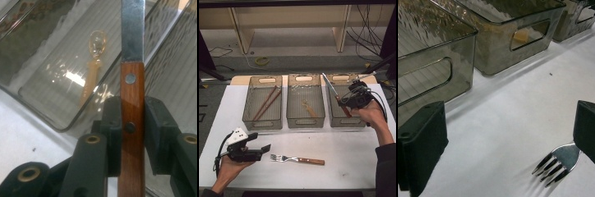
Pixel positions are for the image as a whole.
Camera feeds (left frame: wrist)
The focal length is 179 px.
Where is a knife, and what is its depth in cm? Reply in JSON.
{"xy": [131, 93], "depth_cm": 8.4}
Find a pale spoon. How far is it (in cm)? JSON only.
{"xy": [93, 67], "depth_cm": 27.0}
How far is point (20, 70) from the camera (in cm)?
26.9
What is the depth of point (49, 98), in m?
0.267
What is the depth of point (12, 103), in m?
0.277
